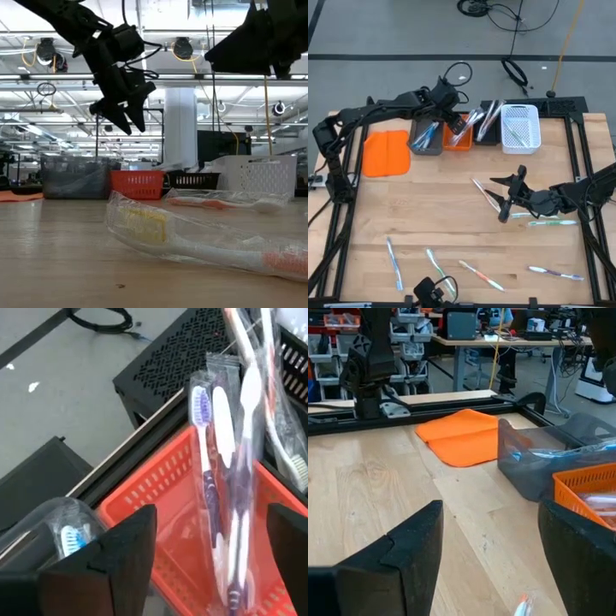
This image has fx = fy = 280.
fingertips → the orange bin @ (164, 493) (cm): 14.5
